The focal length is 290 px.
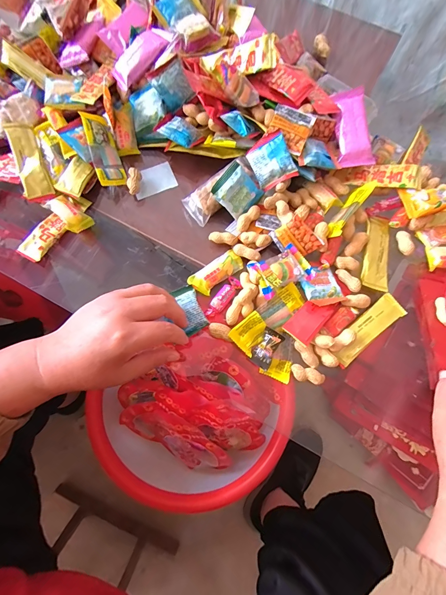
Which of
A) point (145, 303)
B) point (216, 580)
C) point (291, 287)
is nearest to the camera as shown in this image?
point (145, 303)

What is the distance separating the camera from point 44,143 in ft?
1.266

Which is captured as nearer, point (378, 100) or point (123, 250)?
point (123, 250)

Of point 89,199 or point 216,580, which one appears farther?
point 216,580

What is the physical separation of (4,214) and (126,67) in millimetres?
464

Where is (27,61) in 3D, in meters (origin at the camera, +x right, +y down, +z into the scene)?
(-0.253, -0.306, 0.377)

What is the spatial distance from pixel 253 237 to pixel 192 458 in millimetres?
431

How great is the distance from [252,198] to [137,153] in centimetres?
18.0

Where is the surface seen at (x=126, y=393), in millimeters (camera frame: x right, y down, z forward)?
(-185, 185, 558)

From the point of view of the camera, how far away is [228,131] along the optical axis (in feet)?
1.269

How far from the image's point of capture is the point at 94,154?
375 millimetres

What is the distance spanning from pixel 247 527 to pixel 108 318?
2.336 feet

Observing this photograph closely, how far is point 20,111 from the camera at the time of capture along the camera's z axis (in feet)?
1.267

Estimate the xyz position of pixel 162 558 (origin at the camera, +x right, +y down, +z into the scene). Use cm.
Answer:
(-14.0, 60.8, 67.5)

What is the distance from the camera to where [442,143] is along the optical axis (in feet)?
2.332

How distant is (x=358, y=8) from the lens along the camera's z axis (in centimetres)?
57.3

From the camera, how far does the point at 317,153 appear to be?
0.353 meters

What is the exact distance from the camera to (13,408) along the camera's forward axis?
0.262m

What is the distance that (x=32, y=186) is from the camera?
37.2 cm

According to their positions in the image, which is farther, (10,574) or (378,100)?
(378,100)

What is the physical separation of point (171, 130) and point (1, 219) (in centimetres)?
52.0

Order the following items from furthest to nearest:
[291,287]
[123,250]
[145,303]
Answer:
1. [123,250]
2. [291,287]
3. [145,303]

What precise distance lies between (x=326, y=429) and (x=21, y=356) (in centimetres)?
71.8
